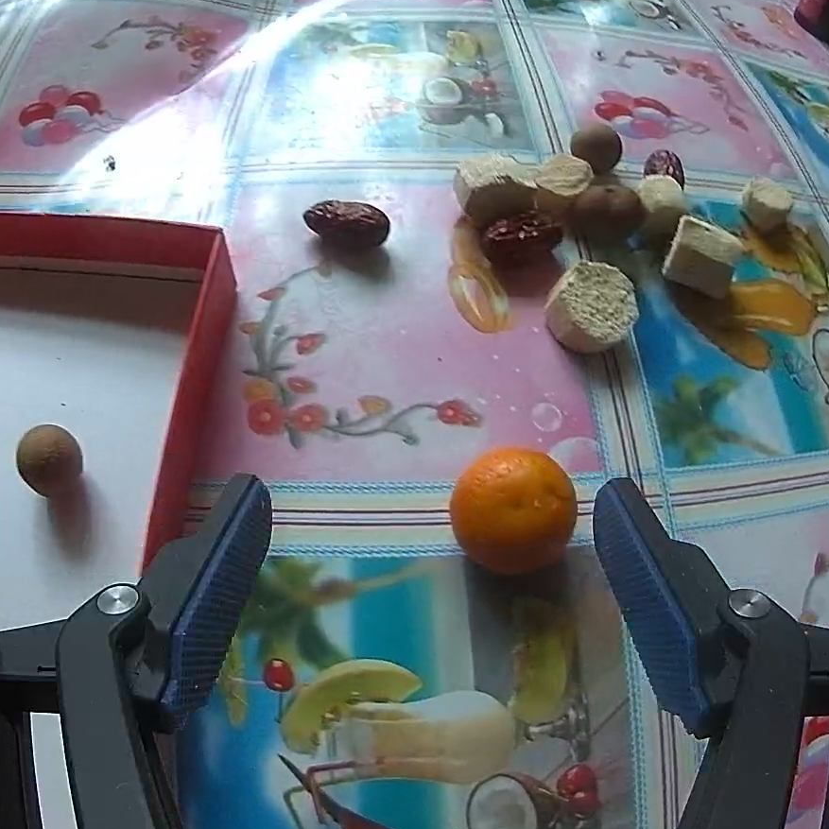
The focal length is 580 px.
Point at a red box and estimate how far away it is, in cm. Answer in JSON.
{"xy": [196, 334], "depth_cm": 15.7}
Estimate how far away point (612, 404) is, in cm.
18.6
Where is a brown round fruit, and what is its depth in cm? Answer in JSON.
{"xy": [47, 459], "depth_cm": 13.8}
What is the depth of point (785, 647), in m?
0.061
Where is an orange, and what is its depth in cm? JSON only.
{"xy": [511, 509], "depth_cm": 13.9}
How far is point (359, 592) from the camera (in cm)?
15.1
